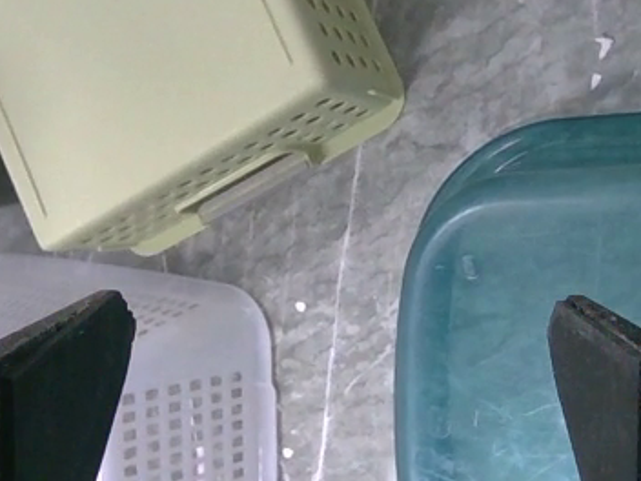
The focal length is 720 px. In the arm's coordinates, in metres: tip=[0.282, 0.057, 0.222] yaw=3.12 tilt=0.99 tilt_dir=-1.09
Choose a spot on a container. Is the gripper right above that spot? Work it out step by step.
Container: at (168, 40)
Spot straight below the gripper: (635, 233)
Error right in the picture ≈ -0.194 m
Error up in the picture ≈ 0.089 m
Picture right, in the arm's axes = (cos(yaw), sin(yaw)) = (cos(3.12), sin(3.12)) = (-1.000, 0.022)
Picture up, in the arm's axes = (-sin(yaw), cos(yaw)) = (-0.022, -1.000)
Move = error right × picture right + error up × picture up = -0.194 × (-1.000, 0.022) + 0.089 × (-0.022, -1.000) = (0.192, -0.093) m
Target = tip + move = (0.282, 0.057) + (0.192, -0.093) = (0.474, -0.036) m
Distance to move = √(0.192² + (-0.093)²) = 0.213 m
Lined up (within 0.02 m)? 0.213 ≥ 0.02, so no
